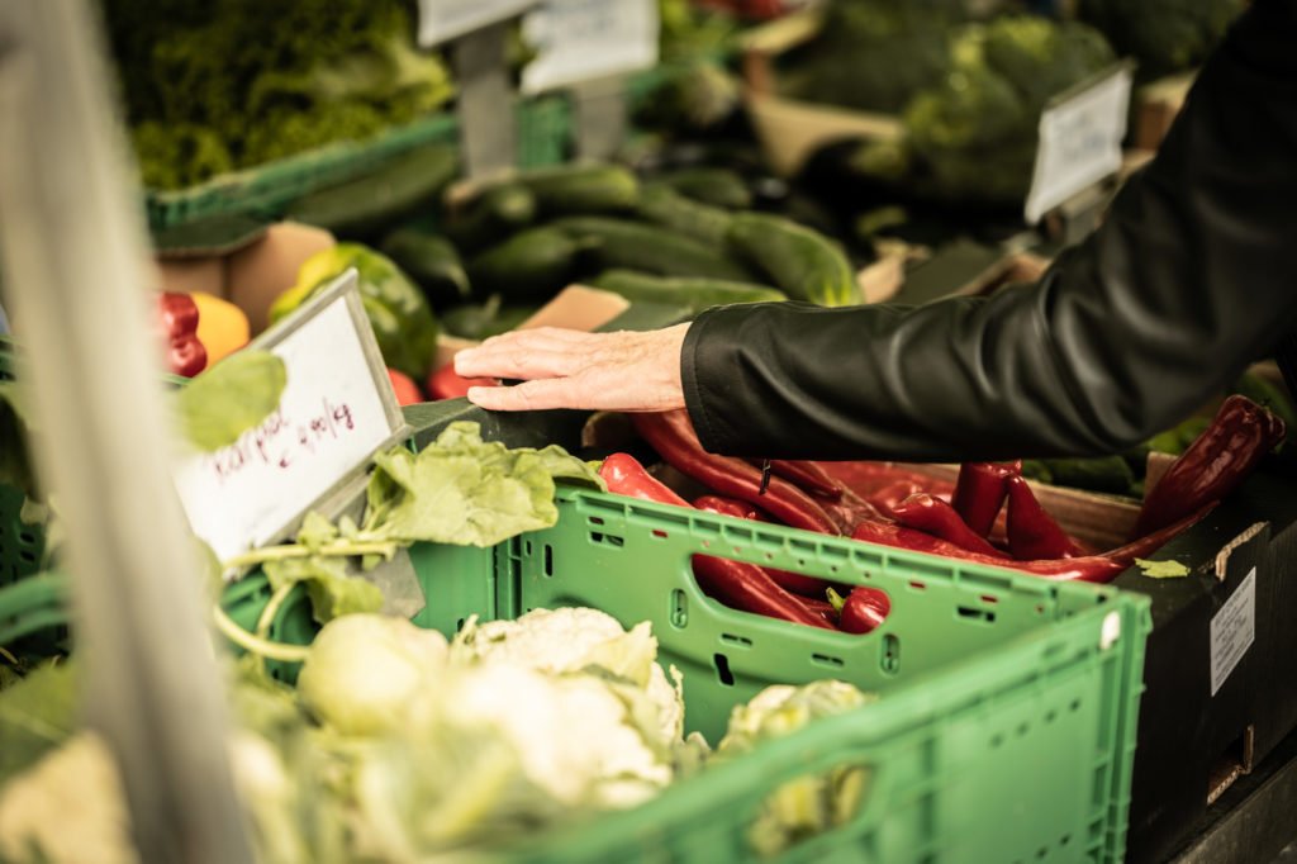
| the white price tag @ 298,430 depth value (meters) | 1.4 |
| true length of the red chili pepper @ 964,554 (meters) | 0.2 |
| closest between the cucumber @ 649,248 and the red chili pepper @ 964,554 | red chili pepper |
